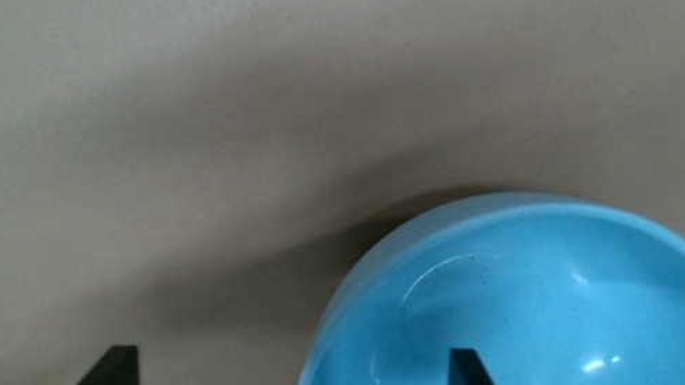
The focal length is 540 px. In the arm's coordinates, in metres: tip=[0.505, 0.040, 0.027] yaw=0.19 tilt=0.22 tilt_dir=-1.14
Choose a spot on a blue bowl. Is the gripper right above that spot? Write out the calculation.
Blue bowl: pixel (602, 319)
Spot straight below the gripper: (295, 361)
Error right in the picture ≈ 0.107 m
Error up in the picture ≈ -0.003 m
Picture right, in the arm's axes = (cos(yaw), sin(yaw)) = (cos(0.19), sin(0.19)) = (0.982, 0.189)
Picture up, in the arm's axes = (-sin(yaw), cos(yaw)) = (-0.189, 0.982)
Move = error right * picture right + error up * picture up = 0.107 * (0.982, 0.189) + (-0.003) * (-0.189, 0.982) = (0.106, 0.017) m
New position = tip + move = (0.505, 0.040) + (0.106, 0.017) = (0.611, 0.057) m
Length of the move = sqrt(0.106^2 + 0.017^2) = 0.107 m
Lined up (within 0.02 m)? 0.107 >= 0.02, so no
